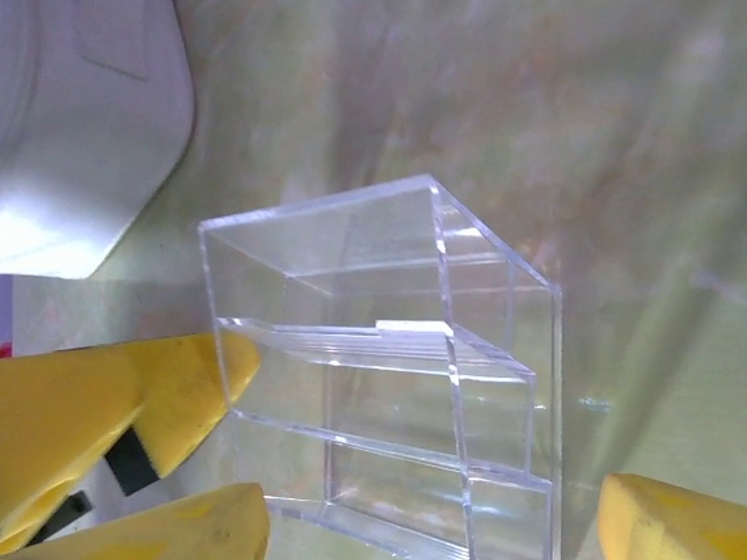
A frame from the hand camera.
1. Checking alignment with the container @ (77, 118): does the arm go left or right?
left
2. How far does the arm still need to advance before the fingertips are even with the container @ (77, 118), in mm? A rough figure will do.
211
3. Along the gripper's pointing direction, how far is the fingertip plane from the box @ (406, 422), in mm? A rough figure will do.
91
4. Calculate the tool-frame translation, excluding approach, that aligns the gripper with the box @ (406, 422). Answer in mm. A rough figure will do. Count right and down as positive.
(-8, 53)
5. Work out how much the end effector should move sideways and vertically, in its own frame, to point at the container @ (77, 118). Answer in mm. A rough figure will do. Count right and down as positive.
(-182, -49)
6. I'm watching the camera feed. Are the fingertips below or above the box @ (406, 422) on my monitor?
below
